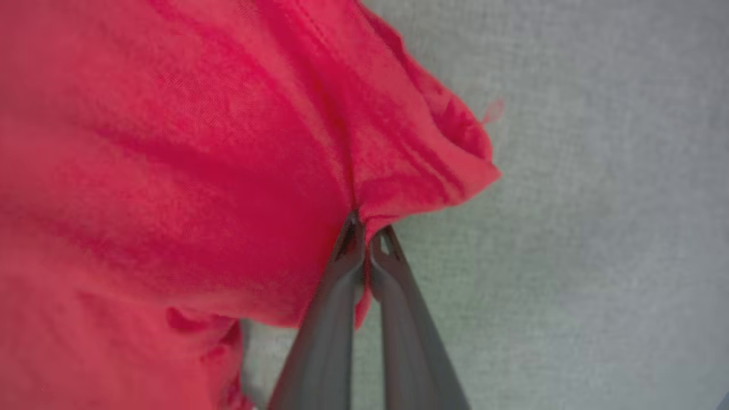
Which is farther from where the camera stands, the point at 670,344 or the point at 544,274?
the point at 670,344

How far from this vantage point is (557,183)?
11.8 centimetres

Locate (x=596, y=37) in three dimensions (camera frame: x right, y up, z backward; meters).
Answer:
(0.093, 0.066, -0.107)

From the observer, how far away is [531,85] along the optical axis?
10.7 cm

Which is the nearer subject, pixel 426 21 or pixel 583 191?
pixel 426 21

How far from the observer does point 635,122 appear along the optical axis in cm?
11.7

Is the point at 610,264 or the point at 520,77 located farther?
the point at 610,264

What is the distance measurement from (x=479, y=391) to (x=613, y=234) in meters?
0.100

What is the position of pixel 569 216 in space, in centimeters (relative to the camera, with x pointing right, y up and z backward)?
(9.2, -0.6, -12.2)

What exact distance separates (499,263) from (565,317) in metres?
0.053

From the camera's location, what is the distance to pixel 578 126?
113 millimetres

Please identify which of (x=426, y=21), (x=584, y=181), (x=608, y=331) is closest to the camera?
(x=426, y=21)

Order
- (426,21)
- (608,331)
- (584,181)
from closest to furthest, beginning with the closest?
1. (426,21)
2. (584,181)
3. (608,331)

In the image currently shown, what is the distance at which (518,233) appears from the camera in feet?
0.395

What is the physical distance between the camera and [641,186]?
12.4cm

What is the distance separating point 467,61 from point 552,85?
0.121ft

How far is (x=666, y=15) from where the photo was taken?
10.9cm

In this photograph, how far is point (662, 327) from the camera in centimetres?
15.2

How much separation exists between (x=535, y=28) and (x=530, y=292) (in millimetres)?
112

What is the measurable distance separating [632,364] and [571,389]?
0.042 meters

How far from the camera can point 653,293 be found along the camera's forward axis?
0.469ft

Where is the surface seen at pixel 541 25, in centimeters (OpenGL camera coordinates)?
(6.8, 6.7, -10.3)

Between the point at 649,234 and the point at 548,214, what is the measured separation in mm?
62
